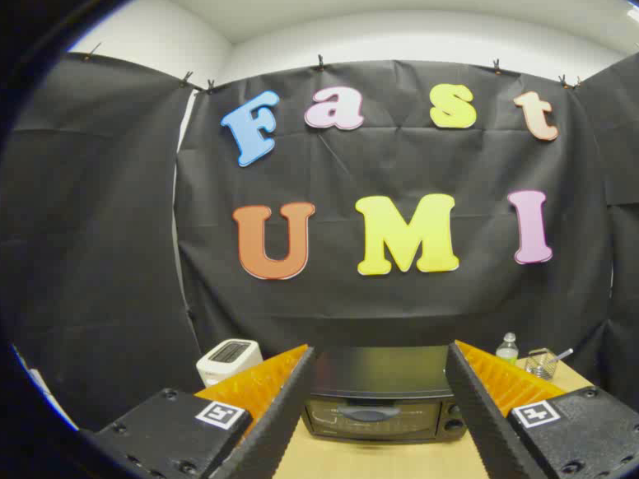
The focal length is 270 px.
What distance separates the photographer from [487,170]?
76.4 centimetres

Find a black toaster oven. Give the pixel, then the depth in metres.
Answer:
(382, 397), 0.383 metres

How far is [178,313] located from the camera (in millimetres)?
926

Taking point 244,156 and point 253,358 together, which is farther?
point 244,156

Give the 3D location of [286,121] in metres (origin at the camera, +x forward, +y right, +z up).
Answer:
(0.947, -0.157, 0.527)

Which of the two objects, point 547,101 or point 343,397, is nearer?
point 343,397

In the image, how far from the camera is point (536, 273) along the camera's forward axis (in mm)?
705

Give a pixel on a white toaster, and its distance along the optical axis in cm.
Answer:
(228, 360), 62.2 cm

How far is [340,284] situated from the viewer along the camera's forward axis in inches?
34.62

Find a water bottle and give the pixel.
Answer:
(507, 347)

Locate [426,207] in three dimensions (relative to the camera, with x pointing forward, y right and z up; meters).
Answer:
(0.825, 0.352, 0.124)

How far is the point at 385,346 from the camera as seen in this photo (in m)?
0.82

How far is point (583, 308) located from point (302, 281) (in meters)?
1.12

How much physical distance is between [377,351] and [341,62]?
4.108ft

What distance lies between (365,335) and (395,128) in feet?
2.76

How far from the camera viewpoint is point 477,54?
76.2 centimetres

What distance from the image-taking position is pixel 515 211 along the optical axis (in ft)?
2.42

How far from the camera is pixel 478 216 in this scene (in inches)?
30.57

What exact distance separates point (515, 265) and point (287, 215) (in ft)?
2.70

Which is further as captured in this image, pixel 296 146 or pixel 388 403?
pixel 296 146
